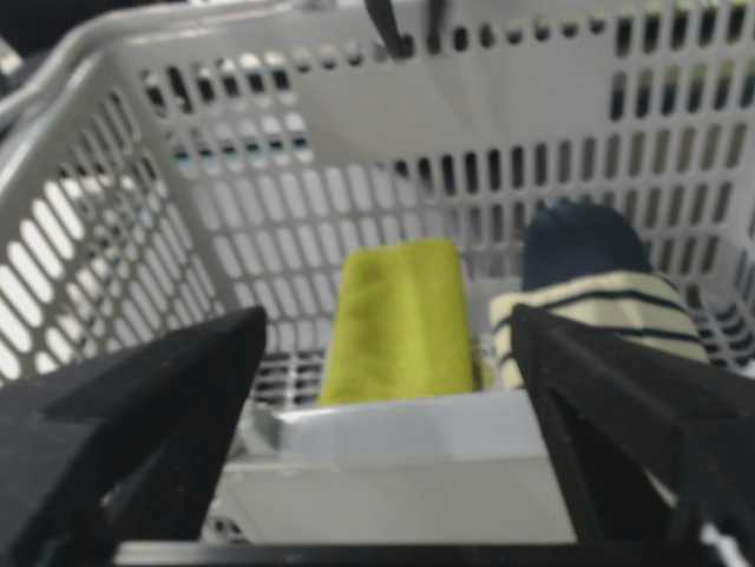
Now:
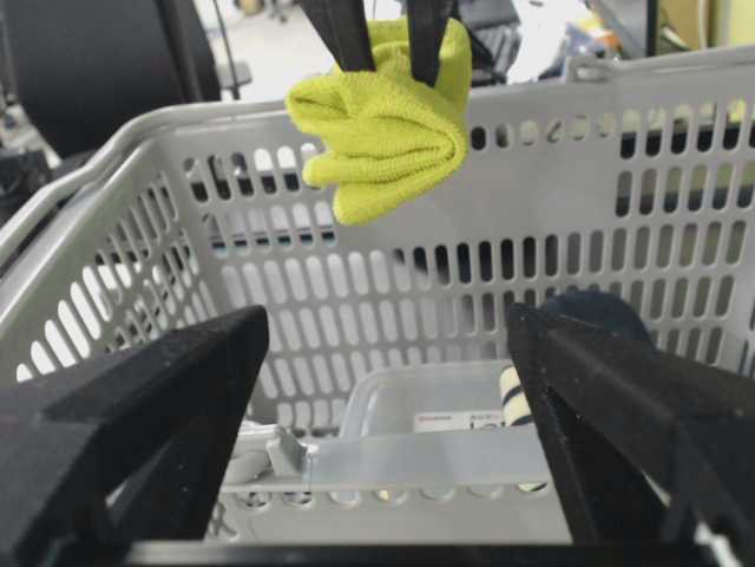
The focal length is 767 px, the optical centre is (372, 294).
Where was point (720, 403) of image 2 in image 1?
on the gripper
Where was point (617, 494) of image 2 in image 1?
on the gripper
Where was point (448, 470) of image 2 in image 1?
[439, 443]
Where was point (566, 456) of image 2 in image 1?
on the gripper
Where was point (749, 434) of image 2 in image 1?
on the gripper
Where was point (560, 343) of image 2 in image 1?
on the gripper
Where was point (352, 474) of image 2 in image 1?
[335, 450]
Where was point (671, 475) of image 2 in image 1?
on the gripper
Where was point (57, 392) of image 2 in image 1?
on the gripper
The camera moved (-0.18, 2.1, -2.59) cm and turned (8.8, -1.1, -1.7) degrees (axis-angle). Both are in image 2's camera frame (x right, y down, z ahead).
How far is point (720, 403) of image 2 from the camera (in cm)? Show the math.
In image 1: it moves with the camera, so can't triangulate
Depth ≈ 8.9 cm
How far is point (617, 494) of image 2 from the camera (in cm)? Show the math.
In image 1: it moves with the camera, so can't triangulate
Depth ≈ 11.8 cm
